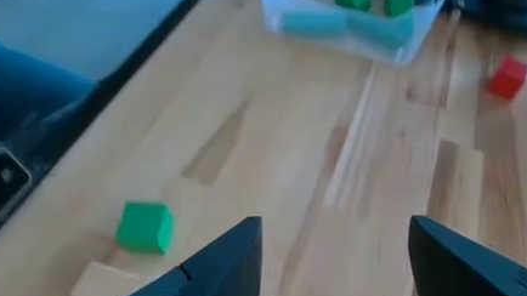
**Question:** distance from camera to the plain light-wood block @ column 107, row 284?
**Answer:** Approximately 26 centimetres

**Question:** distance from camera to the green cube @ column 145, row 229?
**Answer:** Approximately 28 centimetres

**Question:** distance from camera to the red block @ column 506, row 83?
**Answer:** Approximately 42 centimetres

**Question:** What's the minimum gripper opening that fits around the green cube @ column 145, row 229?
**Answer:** Approximately 4 centimetres

